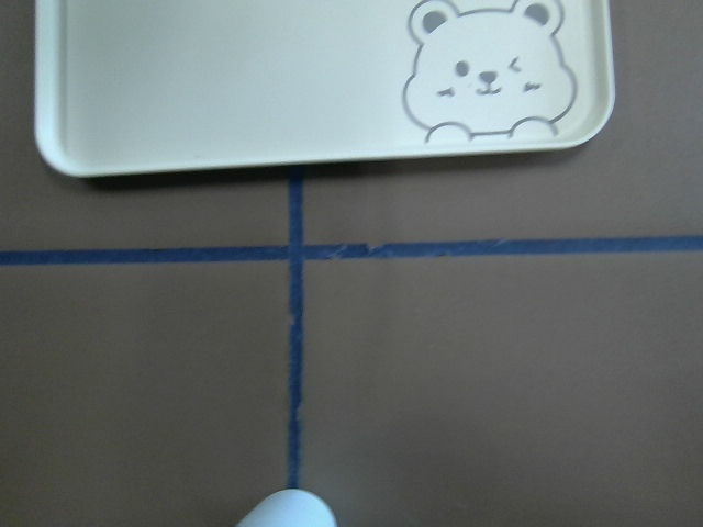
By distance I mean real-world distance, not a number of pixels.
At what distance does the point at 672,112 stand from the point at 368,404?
0.28 meters

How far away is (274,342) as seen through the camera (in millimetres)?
336

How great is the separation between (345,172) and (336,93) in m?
0.05

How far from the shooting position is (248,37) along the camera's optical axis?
34.8 centimetres

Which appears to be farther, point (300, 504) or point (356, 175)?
point (356, 175)

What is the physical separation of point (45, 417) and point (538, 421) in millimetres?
326

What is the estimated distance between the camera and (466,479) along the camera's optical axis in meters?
0.33

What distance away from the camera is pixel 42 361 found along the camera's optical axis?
1.126 feet

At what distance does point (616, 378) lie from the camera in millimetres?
324

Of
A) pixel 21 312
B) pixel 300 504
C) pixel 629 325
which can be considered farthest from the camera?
pixel 21 312

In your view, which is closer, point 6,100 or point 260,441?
point 260,441

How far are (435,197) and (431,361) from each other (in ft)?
0.35

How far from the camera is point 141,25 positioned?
1.159 feet

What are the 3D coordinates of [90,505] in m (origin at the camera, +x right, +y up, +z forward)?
(-0.174, -0.162, 0.336)

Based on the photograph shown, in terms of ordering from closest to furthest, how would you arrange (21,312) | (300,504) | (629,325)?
(300,504) → (629,325) → (21,312)

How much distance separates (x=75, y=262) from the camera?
346 mm

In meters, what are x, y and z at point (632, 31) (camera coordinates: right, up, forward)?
(0.185, 0.153, 0.335)

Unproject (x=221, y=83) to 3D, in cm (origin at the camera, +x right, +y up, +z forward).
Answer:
(-9.0, 12.2, 34.7)

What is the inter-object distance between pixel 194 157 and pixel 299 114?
76mm

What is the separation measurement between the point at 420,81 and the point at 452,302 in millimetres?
149

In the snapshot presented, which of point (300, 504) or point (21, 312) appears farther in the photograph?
point (21, 312)

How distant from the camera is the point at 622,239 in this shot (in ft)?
1.08

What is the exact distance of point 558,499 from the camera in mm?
321
